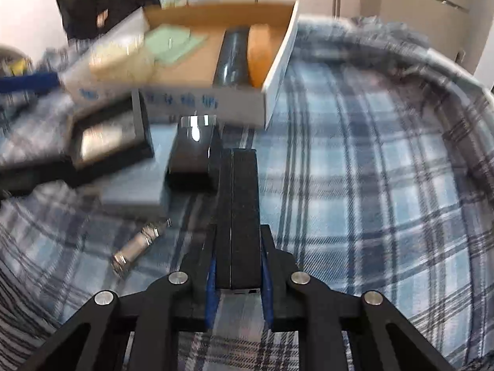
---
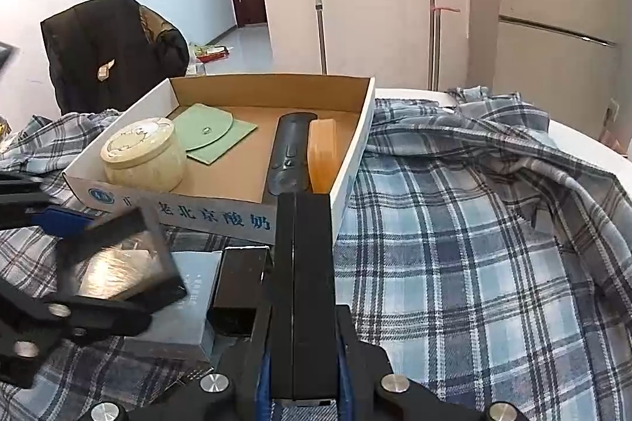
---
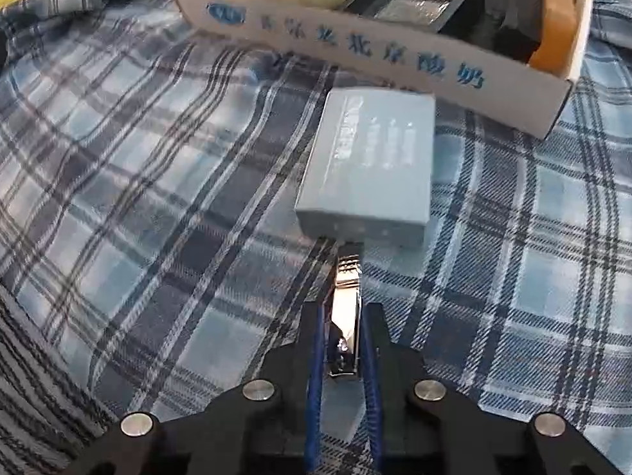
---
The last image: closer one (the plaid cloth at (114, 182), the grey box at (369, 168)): The grey box
